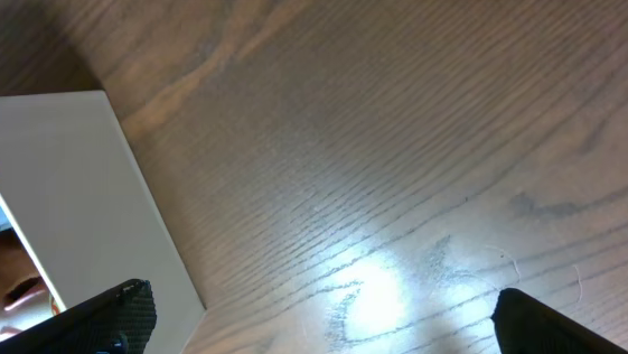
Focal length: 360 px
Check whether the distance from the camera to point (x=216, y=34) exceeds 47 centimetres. No
